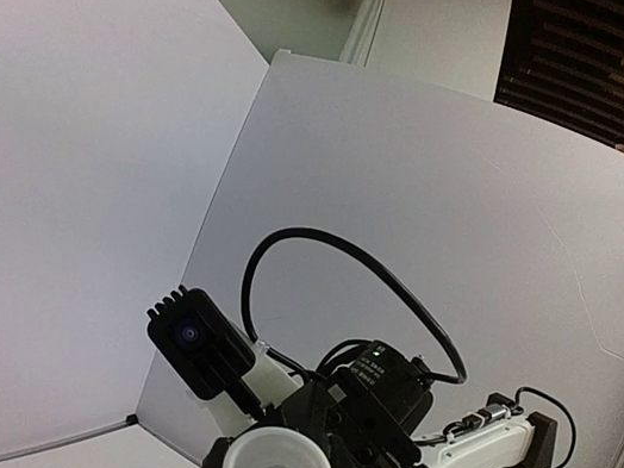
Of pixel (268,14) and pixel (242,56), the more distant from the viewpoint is pixel (268,14).
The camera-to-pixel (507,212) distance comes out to 74.0 cm.
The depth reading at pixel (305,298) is 81.0 cm.
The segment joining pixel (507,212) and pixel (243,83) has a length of 63.4 cm.
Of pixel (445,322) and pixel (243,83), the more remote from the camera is pixel (243,83).
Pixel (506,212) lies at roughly 74.0 cm from the camera.
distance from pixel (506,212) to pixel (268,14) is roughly 82.9 cm
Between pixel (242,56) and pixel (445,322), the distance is 69.8 cm.
